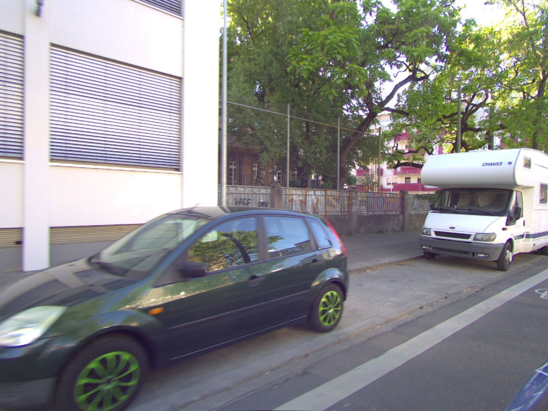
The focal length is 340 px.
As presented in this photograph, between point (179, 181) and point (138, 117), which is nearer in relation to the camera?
point (138, 117)

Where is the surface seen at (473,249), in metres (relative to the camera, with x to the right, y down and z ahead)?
(4.59, 0.98, 7.83)

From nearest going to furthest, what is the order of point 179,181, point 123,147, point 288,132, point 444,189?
point 123,147
point 179,181
point 444,189
point 288,132

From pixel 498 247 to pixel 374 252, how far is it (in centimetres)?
282

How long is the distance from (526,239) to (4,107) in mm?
11985

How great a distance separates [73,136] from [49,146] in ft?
1.56

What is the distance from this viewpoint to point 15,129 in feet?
20.9

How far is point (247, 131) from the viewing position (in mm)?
12568

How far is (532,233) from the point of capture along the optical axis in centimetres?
871

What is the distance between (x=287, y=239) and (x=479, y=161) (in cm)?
643

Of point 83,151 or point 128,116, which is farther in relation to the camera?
point 128,116

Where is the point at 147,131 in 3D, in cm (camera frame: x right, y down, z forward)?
(-299, -168, 798)

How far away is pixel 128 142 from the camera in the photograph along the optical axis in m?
7.75

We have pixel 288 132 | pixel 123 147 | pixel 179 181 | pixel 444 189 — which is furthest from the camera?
pixel 288 132

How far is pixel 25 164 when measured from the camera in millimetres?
6419

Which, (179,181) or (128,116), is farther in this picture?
(179,181)

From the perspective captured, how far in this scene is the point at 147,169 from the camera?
7855 millimetres

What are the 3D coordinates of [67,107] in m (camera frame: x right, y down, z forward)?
(-4.23, -1.93, 6.94)

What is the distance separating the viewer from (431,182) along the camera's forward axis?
9303 mm

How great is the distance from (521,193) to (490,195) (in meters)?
0.74

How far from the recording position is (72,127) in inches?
275

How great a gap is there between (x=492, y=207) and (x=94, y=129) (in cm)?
936

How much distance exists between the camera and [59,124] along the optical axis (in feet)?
22.4
